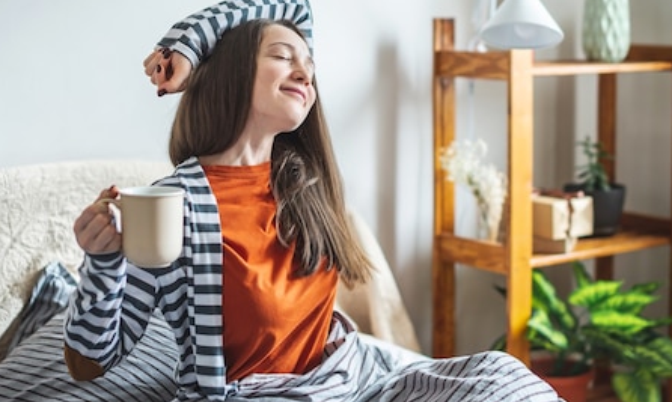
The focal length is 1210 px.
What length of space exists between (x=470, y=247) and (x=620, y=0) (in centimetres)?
67

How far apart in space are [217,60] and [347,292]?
3.26 feet

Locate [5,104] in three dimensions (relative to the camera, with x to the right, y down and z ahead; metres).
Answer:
(-0.63, -0.18, 2.32)

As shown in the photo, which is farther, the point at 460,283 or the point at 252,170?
the point at 460,283

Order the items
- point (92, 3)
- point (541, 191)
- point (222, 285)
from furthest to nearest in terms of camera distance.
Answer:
point (541, 191), point (92, 3), point (222, 285)

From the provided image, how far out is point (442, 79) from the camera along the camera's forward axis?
2.83 meters

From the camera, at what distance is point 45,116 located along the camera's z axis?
2.38 metres

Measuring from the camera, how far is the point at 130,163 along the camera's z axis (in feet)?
7.91

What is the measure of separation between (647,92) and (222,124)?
170 cm

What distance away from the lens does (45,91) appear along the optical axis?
2365 millimetres

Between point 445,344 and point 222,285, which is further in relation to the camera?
point 445,344

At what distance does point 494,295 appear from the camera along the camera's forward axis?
3137 millimetres

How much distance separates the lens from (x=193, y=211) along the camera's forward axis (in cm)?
170

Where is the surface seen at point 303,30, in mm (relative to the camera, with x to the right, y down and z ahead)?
(-50, -264, 1877)

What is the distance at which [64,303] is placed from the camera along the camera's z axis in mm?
2196

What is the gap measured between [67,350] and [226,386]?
0.23 m

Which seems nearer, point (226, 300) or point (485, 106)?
point (226, 300)

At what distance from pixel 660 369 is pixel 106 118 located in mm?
1339

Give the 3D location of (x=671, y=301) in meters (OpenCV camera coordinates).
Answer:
(0.82, 0.25, 2.96)

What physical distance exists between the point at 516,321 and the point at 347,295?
0.38m

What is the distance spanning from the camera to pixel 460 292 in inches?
121

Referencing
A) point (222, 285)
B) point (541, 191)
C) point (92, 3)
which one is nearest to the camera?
point (222, 285)

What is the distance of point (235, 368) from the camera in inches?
68.5
